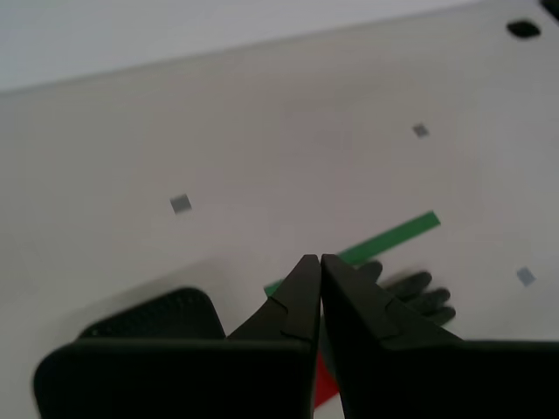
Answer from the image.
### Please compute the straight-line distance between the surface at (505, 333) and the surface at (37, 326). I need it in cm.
57.8

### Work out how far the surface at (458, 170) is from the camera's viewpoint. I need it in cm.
55.5

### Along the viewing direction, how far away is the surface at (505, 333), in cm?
44.9

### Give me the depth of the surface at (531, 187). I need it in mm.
562

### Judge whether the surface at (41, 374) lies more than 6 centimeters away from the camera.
no

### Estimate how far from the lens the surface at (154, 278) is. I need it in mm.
422

